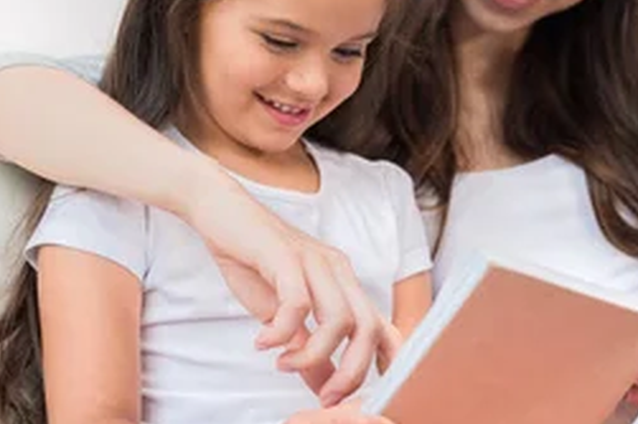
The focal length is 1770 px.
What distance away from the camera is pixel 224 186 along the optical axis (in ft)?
3.85

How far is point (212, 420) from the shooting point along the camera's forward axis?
1.27 metres

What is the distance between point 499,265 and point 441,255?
1.92 feet

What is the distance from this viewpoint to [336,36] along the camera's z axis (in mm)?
1289

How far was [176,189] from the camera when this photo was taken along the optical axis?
119 centimetres

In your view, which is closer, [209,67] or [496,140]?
[209,67]

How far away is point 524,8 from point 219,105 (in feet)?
1.15

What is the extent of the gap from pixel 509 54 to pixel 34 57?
504 millimetres

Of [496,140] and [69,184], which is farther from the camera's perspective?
[496,140]

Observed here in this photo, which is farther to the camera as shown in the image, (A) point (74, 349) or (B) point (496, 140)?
(B) point (496, 140)

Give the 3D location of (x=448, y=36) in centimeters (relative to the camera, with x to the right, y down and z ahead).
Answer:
(12, -16, 161)

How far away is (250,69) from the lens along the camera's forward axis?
1279mm

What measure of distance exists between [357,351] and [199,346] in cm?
23

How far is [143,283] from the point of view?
1.29 m

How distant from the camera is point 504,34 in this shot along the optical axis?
64.6 inches

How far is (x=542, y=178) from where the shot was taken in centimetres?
157

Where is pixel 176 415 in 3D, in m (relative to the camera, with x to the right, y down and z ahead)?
(-0.10, 0.14, 1.27)

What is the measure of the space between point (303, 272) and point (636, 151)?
57 cm

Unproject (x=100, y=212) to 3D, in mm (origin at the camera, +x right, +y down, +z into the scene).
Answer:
(-154, 0, 1267)

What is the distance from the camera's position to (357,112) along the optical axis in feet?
4.97
